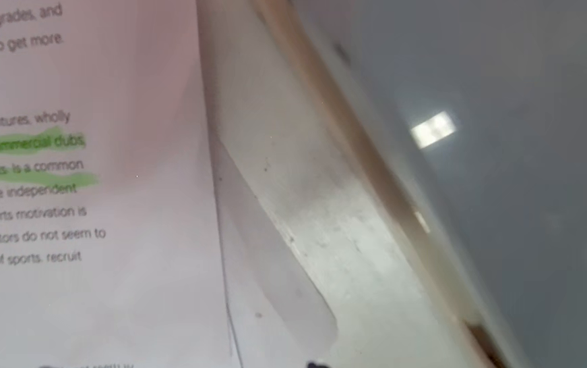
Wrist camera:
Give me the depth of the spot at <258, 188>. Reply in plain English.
13 centimeters, roughly.

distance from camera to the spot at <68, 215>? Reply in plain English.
About 12 centimeters from the camera.

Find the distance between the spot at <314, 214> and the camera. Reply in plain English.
Around 13 centimeters.

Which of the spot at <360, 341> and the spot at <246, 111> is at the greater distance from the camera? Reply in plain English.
Probably the spot at <360, 341>.

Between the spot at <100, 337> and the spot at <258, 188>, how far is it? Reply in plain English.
Roughly 7 centimeters in a straight line.

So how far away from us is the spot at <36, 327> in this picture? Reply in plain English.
Around 13 centimeters.

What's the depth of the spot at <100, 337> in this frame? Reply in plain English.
Estimated at 14 centimeters.

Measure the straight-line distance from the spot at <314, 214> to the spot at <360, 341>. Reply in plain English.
Looks like 4 centimeters.

